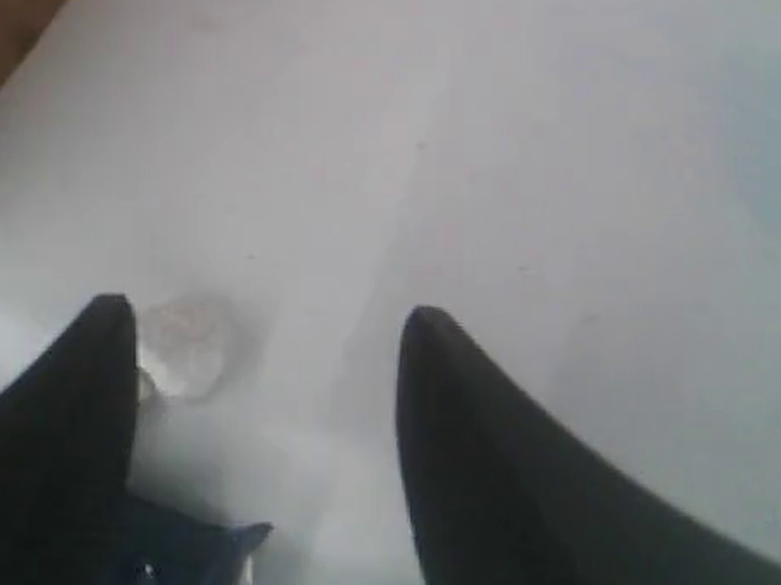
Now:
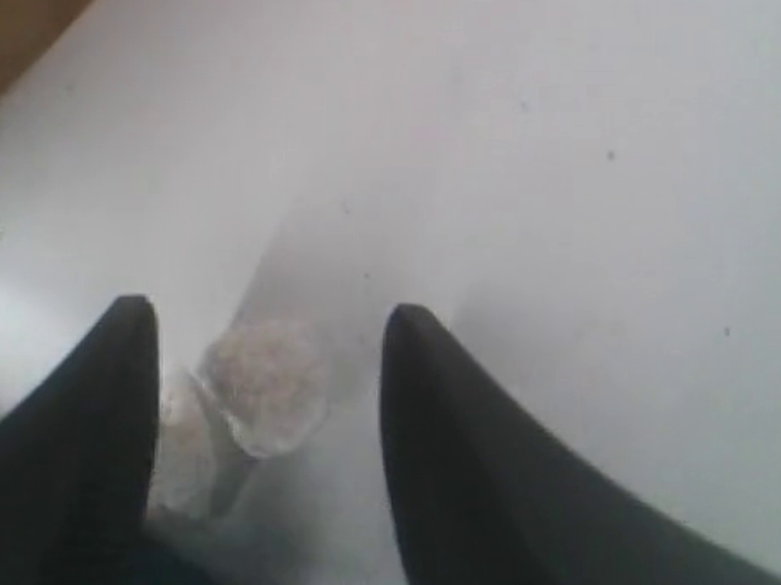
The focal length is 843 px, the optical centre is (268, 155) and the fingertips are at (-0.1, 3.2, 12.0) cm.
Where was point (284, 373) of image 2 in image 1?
[190, 336]
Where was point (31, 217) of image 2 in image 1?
out of view
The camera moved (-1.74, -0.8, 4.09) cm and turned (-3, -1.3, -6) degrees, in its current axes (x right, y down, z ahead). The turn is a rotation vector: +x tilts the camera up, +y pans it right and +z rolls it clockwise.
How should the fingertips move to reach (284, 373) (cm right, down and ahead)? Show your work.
Match in image 1: (190, 336)
Lens distortion: small
With the camera's turn undone = (190, 336) rotated by (3, 1.3, 6) degrees = (194, 282)
Parallax in y = 282 - 373 = -91 px
Pixels from centre = 282 - 155 = 127 px
Depth = (focal length · move down - pixels from centre · move ahead) / parallax = (843 · (-0.8) - 127 · 4.09) / (-91) = (-674.4 - 519.43) / (-91) = -1193.83 / (-91) = 13.1 cm
Right of the camera = (x - centre x) · depth / focal length = (284 - 268) · 13.1 / 843 = 0.2 cm
Down from the camera = (y - centre y) · depth / focal length = (373 - 155) · 13.1 / 843 = 3.4 cm
Offset = (right, down, depth) - fingertips = (0.2, 3.4, 13.1) - (-0.1, 3.2, 12.0) = (0.3, 0.2, 1.1) cm
Between the fingers? maybe
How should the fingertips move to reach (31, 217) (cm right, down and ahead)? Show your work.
Match in image 1: out of view, so can't triangulate
Depth by eye ≈ 14.6 cm
Right of the camera = (x - centre x) · depth / focal length = (31 - 268) · 14.6 / 843 = -4.1 cm
Down from the camera = (y - centre y) · depth / focal length = (217 - 155) · 14.6 / 843 = 1.1 cm
Offset = (right, down, depth) - fingertips = (-4.1, 1.1, 14.6) - (-0.1, 3.2, 12.0) = (-4.0, -2.1, 2.6) cm
Between the fingers? no
